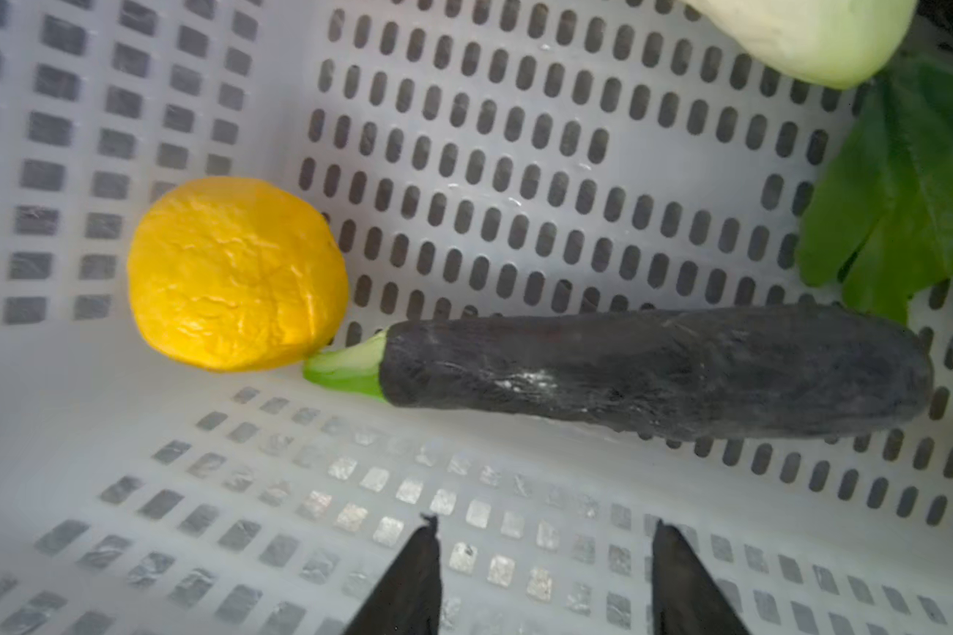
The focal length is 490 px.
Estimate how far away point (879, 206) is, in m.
0.149
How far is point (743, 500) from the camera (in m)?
0.169
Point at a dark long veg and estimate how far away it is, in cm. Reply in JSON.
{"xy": [655, 376], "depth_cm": 13.1}
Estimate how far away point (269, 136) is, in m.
0.175
